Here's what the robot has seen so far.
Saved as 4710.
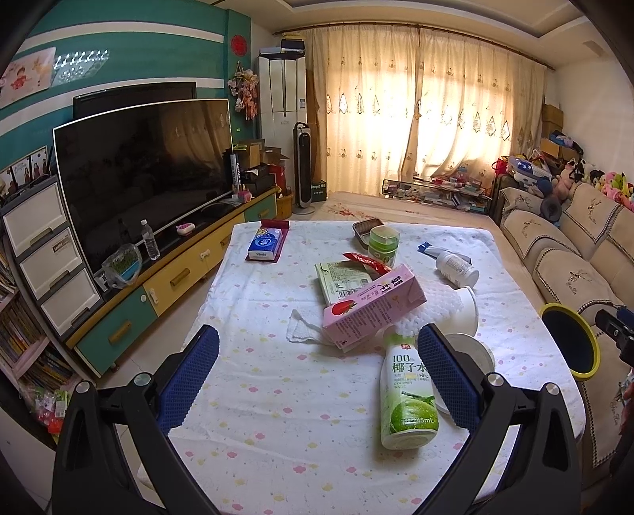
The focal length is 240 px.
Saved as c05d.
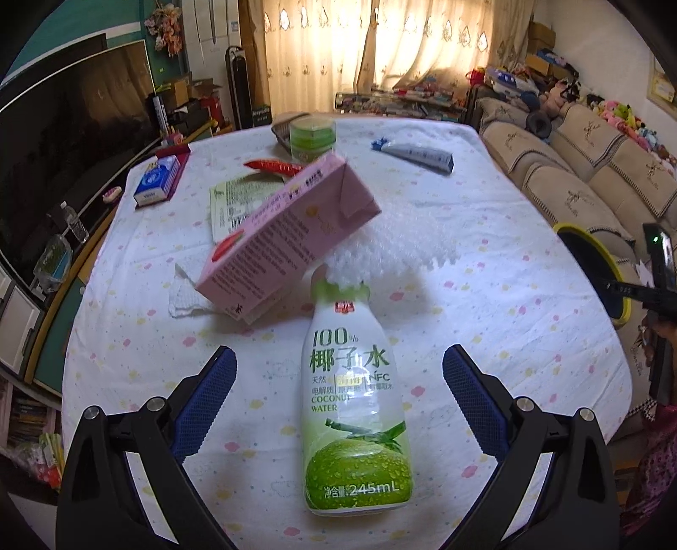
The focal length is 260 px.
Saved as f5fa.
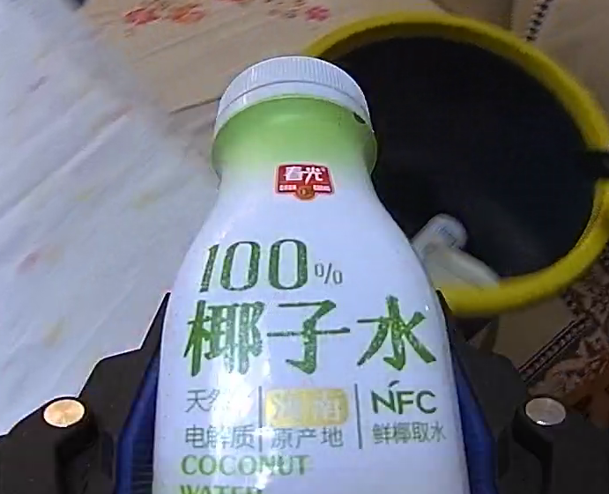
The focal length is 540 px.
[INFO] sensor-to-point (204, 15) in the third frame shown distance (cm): 109
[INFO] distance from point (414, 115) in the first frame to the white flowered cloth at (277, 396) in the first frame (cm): 293
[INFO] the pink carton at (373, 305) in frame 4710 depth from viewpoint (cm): 27
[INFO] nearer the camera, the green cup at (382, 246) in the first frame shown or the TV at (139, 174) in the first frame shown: green cup
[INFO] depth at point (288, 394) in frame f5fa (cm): 8
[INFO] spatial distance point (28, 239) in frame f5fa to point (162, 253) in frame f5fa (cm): 7
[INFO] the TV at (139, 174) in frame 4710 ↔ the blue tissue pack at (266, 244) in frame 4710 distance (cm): 127
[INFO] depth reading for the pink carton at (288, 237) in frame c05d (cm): 14
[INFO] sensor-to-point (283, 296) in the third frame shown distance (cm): 9
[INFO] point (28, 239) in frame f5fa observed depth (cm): 23
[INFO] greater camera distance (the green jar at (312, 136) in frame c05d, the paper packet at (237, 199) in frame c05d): green jar
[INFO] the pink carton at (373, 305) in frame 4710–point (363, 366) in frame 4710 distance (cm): 8
